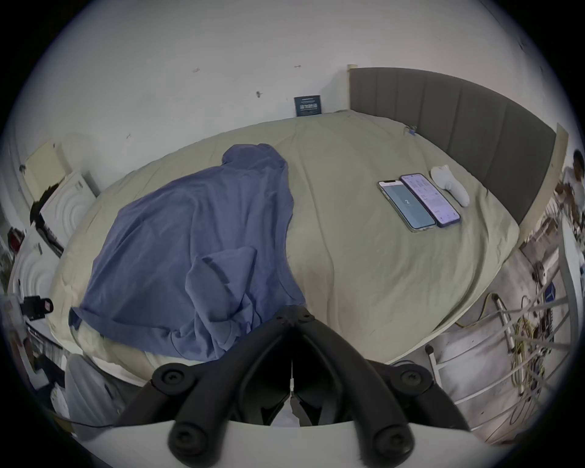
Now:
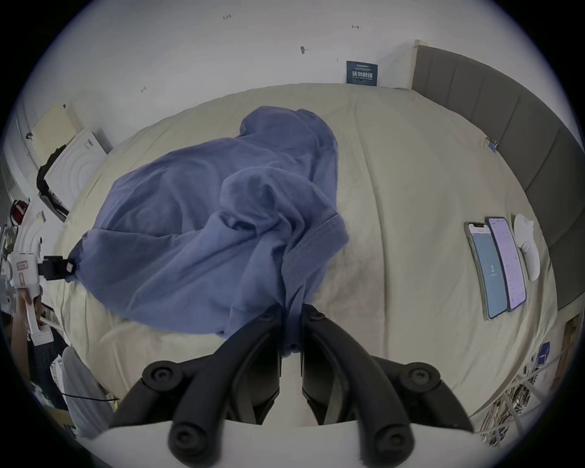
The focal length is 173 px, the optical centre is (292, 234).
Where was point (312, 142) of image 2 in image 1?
[269, 161]
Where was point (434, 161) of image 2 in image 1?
[352, 155]
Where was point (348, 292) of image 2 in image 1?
[296, 225]
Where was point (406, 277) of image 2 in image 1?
[331, 213]
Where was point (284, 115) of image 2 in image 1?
[249, 148]
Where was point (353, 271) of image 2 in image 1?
[297, 215]
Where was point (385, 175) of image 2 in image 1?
[315, 170]
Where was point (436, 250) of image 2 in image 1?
[351, 199]
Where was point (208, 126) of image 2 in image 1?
[195, 163]
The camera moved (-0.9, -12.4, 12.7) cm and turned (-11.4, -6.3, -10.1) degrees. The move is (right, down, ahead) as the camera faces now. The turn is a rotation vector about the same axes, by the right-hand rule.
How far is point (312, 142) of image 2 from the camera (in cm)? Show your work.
Same point in image 1: (269, 161)
Lens distortion: too large to triangulate
Estimated depth ~ 23.9 cm
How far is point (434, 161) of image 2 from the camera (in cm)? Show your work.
Same point in image 1: (352, 155)
Lens distortion: too large to triangulate
Estimated depth ~ 23.0 cm
